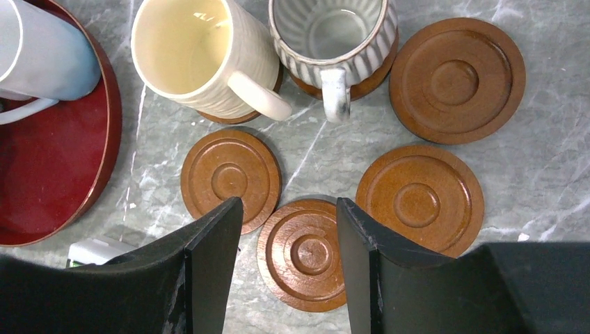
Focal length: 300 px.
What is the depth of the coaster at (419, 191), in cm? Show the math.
True size ≈ 10.6 cm
Opposite edges: (371, 164), (481, 224)
Apparent size = √((481 - 371)² + (224 - 164)²) = 125 px
Distance from the camera = focal length × true size / apparent size = 300 × 10.6 / 125 = 25.4 cm
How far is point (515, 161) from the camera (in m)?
0.26
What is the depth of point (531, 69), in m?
0.26
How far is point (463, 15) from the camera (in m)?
0.27
